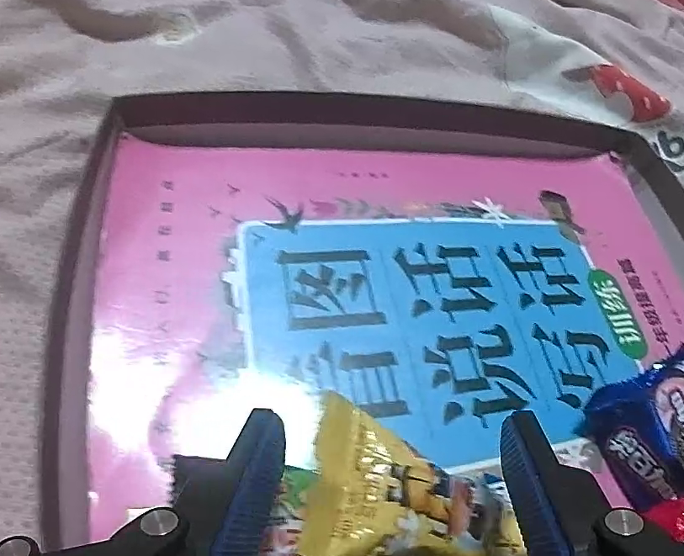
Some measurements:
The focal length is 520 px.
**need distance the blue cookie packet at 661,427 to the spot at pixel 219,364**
16.1 cm

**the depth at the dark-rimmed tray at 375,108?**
24.9 cm

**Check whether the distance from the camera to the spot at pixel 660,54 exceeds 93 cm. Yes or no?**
no

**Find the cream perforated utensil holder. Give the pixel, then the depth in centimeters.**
I can't see the cream perforated utensil holder here.

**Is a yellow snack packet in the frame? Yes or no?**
yes

